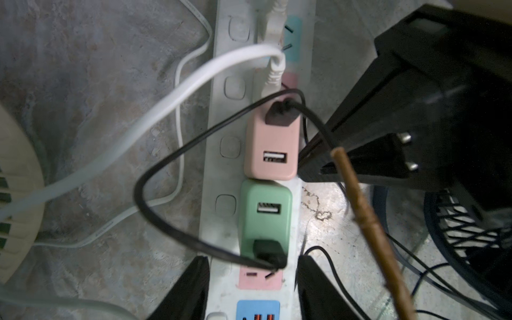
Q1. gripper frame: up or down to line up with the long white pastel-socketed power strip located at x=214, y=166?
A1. up

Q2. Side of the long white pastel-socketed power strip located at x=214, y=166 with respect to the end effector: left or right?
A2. left

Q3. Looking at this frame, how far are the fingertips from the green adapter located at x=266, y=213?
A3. 2.6 centimetres

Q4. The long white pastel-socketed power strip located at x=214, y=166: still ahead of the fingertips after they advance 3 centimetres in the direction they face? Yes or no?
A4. yes

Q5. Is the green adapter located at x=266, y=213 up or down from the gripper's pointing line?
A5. up

